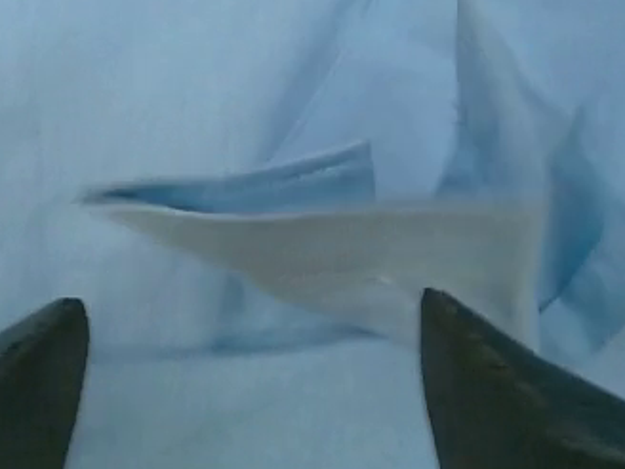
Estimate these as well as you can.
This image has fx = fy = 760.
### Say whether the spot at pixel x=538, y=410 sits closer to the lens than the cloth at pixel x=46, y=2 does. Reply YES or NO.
YES

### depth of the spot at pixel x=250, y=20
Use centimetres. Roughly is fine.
28 centimetres

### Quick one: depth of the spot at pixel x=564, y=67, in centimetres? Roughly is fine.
27 centimetres

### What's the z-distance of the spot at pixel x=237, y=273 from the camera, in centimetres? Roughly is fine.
27 centimetres

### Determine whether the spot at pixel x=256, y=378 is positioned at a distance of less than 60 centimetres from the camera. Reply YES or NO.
YES

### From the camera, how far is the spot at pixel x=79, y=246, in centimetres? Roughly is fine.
29 centimetres

